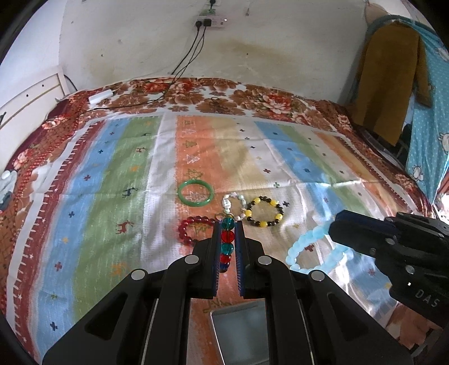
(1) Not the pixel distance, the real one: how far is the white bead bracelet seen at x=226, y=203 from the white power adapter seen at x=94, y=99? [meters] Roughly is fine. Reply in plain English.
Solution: Roughly 0.89 m.
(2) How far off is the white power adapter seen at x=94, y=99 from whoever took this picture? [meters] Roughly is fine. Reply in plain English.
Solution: About 0.62 m.
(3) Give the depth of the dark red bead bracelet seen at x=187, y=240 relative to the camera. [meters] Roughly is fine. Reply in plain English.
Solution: 0.27 m from the camera.
